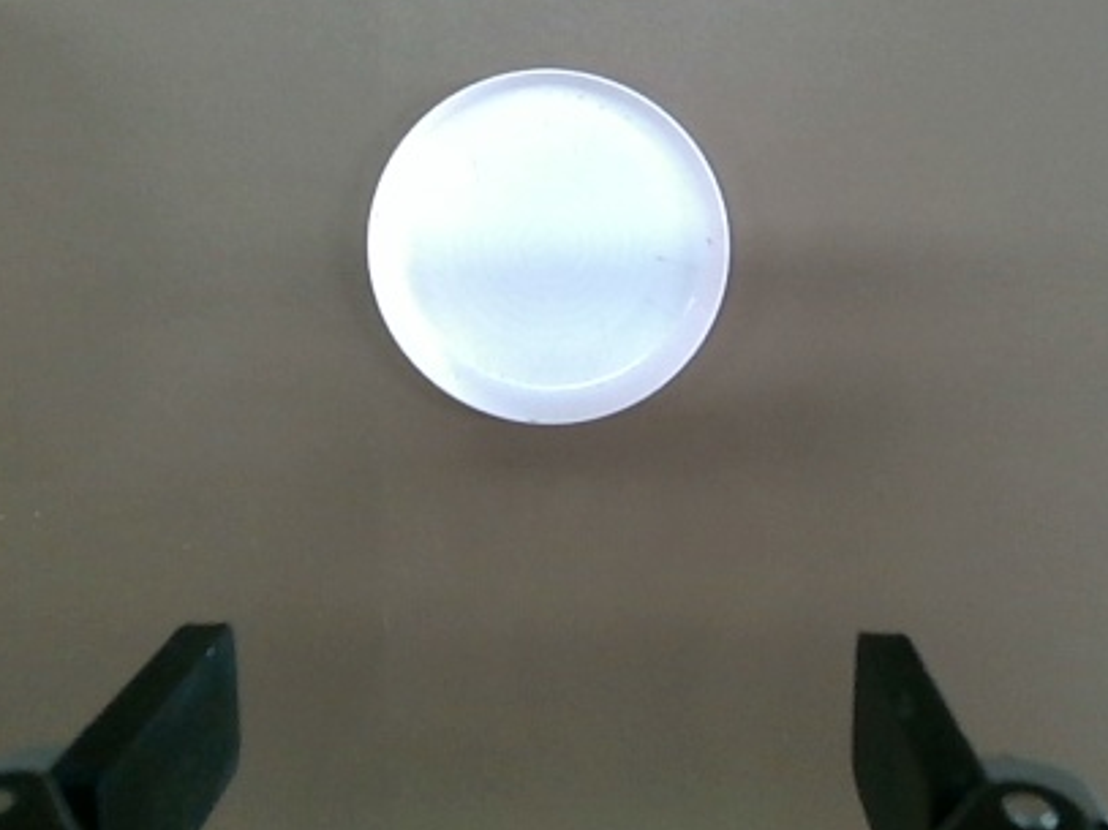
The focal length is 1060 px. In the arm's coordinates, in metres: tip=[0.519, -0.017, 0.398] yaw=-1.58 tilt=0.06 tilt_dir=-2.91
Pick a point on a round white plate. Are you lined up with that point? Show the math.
Round white plate: at (548, 213)
Spot straight below the gripper: (586, 257)
Offset right in the image ≈ -0.020 m
Offset up in the image ≈ 0.024 m
Image right, in the arm's axes = (cos(yaw), sin(yaw)) = (cos(-1.58), sin(-1.58)) = (-0.009, -1.000)
Image up, in the arm's axes = (-sin(yaw), cos(yaw)) = (1.000, -0.009)
Move = offset right * image right + offset up * image up = -0.020 * (-0.009, -1.000) + 0.024 * (1.000, -0.009) = (0.024, 0.020) m
Goal = tip + move = (0.519, -0.017) + (0.024, 0.020) = (0.543, 0.003) m
Distance to move = sqrt(0.024^2 + 0.020^2) = 0.031 m
Lined up (within 0.02 m)? 0.031 >= 0.02, so no
